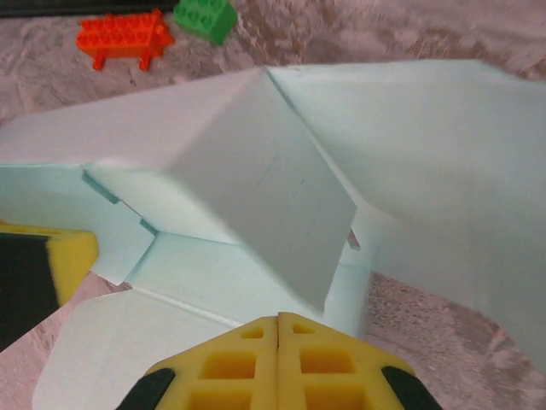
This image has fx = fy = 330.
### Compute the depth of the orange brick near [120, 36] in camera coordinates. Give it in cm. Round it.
That's 31 cm.

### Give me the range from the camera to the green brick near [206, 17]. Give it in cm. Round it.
28 cm or so.

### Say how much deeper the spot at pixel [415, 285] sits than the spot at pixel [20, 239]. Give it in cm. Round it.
The spot at pixel [415, 285] is farther by 6 cm.

